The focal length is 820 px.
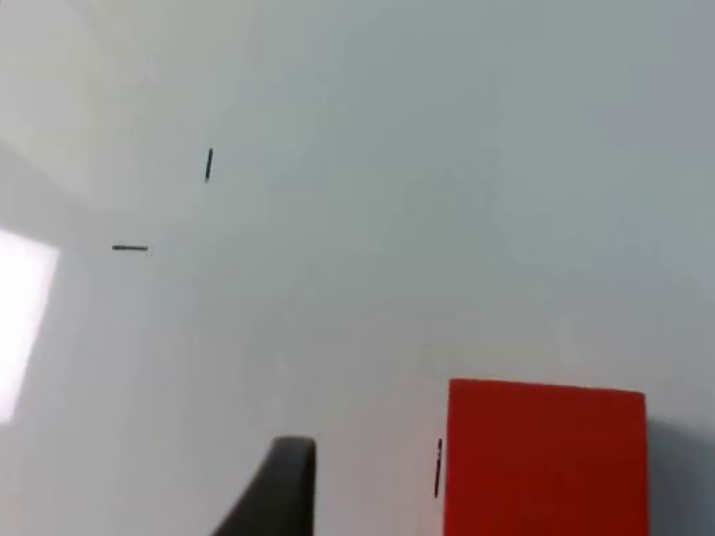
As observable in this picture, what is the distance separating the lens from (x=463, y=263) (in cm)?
27.7

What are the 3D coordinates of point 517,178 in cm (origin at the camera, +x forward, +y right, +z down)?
(28.2, 5.5, -3.1)

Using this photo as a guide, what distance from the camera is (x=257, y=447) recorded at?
0.27 meters

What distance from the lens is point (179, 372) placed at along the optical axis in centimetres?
28.2

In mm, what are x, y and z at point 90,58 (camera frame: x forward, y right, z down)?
(323, -104, -82)

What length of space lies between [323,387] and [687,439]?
11.4cm

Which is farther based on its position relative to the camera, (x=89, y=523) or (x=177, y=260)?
(x=177, y=260)

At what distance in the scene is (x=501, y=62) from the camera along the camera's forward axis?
29.5 centimetres

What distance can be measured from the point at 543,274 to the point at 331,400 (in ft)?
0.27

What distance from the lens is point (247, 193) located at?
297 mm

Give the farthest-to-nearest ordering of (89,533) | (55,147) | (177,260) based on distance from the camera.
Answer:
(55,147), (177,260), (89,533)

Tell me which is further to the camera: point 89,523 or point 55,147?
point 55,147

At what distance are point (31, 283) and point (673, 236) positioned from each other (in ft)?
0.74

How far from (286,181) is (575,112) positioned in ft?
0.34

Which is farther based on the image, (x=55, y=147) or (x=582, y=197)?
(x=55, y=147)

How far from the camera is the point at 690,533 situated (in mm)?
244

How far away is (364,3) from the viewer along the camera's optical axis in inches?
12.21

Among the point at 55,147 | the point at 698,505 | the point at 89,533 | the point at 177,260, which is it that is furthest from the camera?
the point at 55,147

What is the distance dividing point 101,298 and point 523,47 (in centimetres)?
17.5

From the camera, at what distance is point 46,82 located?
0.32 metres

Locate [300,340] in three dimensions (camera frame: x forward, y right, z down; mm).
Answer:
(279, -19, 25)

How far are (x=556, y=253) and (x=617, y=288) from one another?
0.02 metres

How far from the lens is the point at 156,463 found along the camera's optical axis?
0.28m
